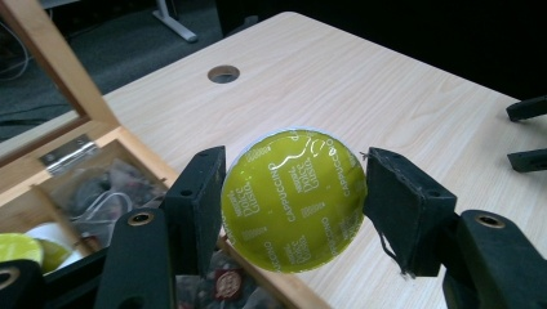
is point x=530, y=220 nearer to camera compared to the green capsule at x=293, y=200 No
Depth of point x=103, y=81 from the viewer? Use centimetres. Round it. 153 cm
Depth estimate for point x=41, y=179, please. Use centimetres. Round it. 22 cm
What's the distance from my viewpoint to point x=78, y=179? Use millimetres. 228 mm
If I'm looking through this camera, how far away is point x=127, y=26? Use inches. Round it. 77 in
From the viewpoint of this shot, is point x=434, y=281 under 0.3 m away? Yes
